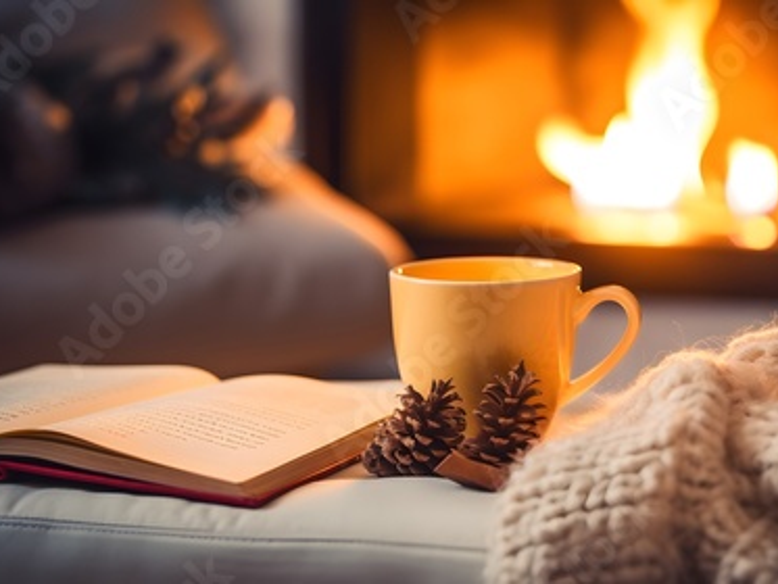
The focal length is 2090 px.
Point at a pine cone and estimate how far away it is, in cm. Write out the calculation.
Position in the image: (418, 432)
Endpoints: (372, 472), (457, 395)
Size in pixels = √((457 − 372)² + (472 − 395)²) = 115 px
Real size ≈ 5.2 cm
Distance = focal length × real size ÷ size in pixels = 2090 × 5.2 ÷ 115 = 94.5 cm
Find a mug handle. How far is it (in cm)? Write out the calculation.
Position in the image: (620, 345)
Endpoints: (562, 403), (620, 286)
Size in pixels = √((620 − 562)² + (403 − 286)²) = 131 px
Real size ≈ 6.4 cm
Distance = focal length × real size ÷ size in pixels = 2090 × 6.4 ÷ 131 = 102.1 cm
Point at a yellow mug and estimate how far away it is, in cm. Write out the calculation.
Position in the image: (499, 324)
Endpoints: (393, 320), (637, 332)
Size in pixels = √((637 − 393)² + (332 − 320)²) = 244 px
Real size ≈ 11.4 cm
Distance = focal length × real size ÷ size in pixels = 2090 × 11.4 ÷ 244 = 97.6 cm
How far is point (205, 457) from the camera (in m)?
0.923
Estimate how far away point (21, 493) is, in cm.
93.1
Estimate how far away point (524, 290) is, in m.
0.970
